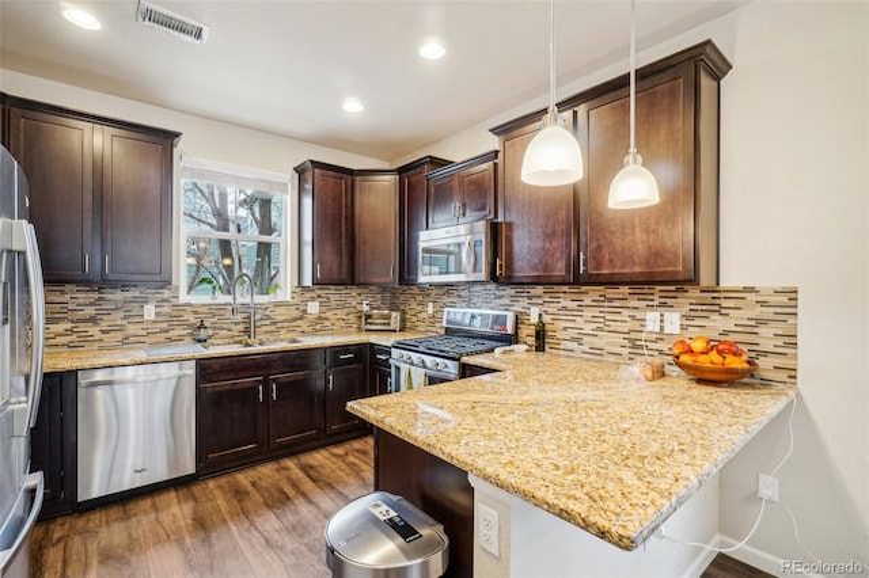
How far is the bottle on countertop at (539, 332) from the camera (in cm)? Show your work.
Edges: (540, 312), (539, 352)
Physical size ≈ 28.7 cm
Size in pixels = √((540 − 539)² + (352 − 312)²) = 40 px
Focal length ≈ 410 px
Distance = focal length × physical size / size in pixels = 410 × 28.7 / 40 = 294.2 cm
